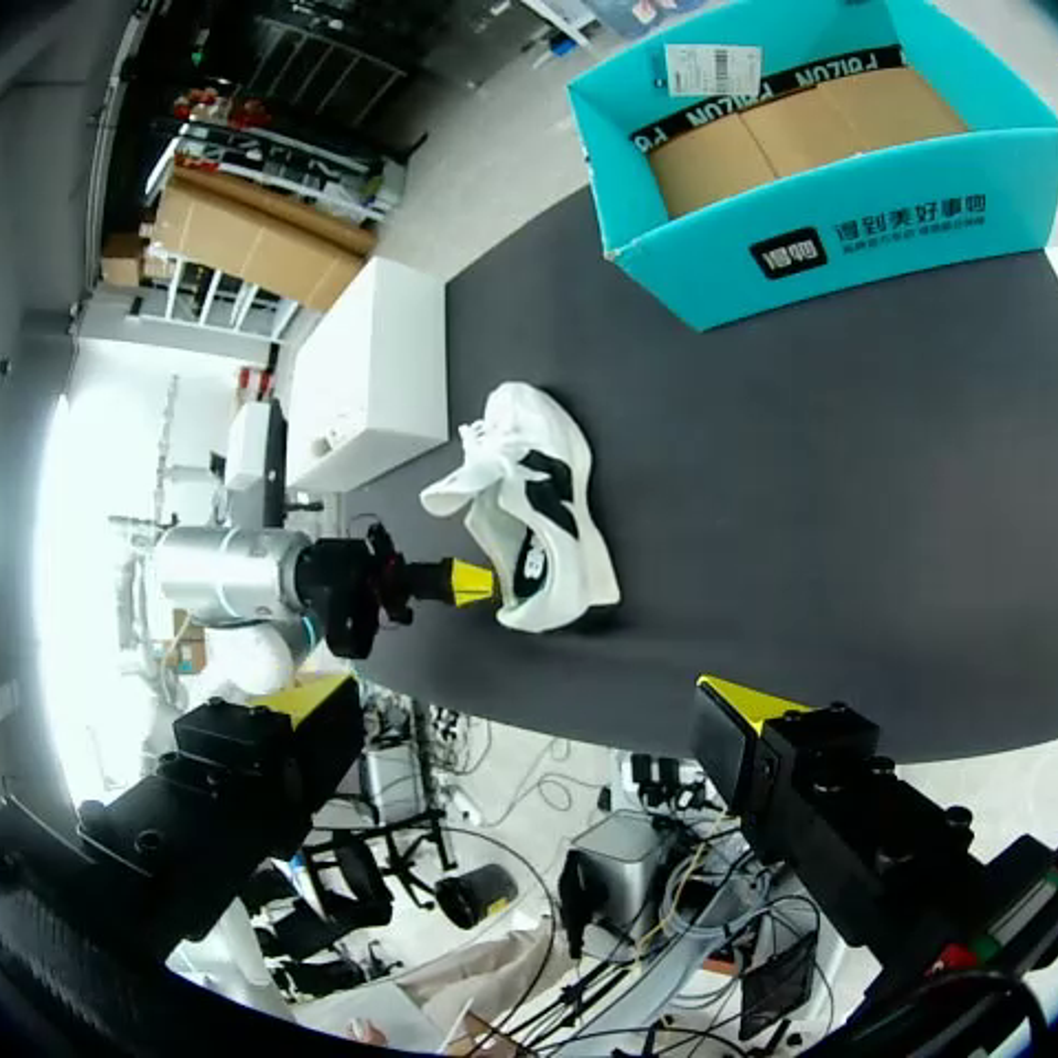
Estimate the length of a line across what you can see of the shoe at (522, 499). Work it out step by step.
Actual span ≈ 23.3 cm
Edges: (473, 424), (593, 606)
Apparent span = √((593 - 473)² + (606 - 424)²) = 218 px
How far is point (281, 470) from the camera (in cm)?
162.5
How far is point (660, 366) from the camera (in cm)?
44.6
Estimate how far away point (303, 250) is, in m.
2.784
